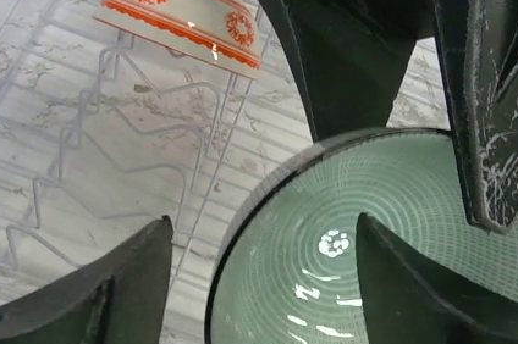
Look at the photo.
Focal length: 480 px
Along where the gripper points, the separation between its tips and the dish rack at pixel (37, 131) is 17 cm.
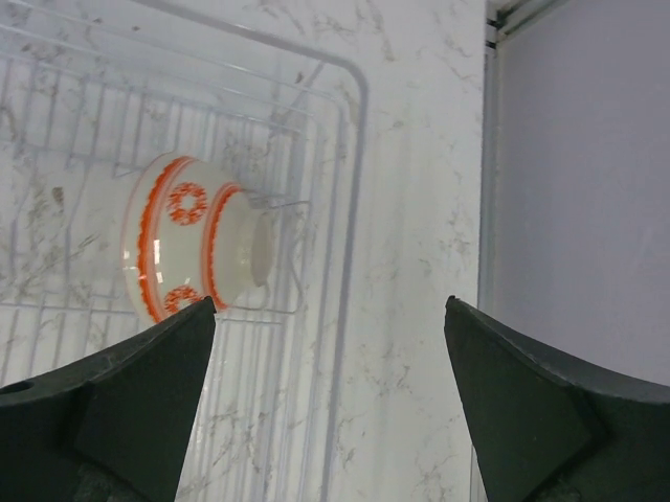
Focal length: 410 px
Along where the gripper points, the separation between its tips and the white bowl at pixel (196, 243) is 7 cm.
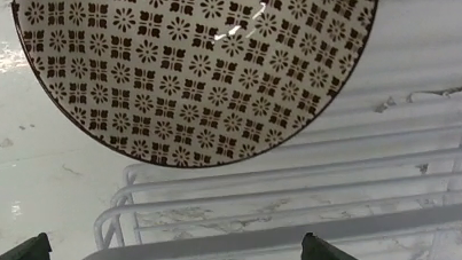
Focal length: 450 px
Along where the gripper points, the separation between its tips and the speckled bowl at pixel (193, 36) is 9 cm.
